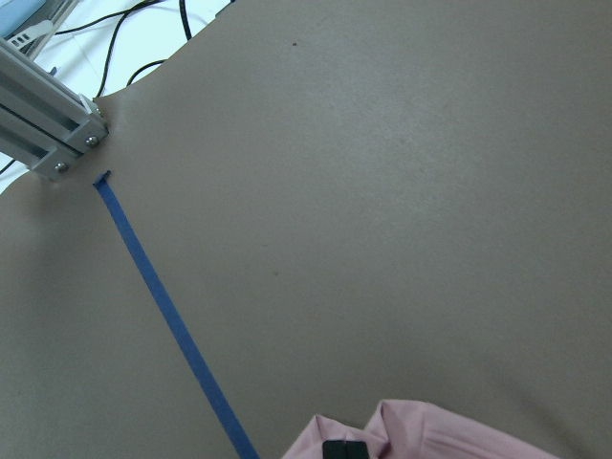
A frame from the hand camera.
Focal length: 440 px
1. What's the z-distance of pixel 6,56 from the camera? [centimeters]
approximately 27.2 centimeters
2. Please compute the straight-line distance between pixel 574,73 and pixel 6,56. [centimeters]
approximately 34.7 centimeters
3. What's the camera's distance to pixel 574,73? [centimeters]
approximately 26.5 centimeters
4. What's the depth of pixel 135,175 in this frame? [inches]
approximately 13.4 inches
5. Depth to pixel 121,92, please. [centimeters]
approximately 37.1 centimeters
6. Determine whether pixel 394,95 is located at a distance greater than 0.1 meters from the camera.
yep
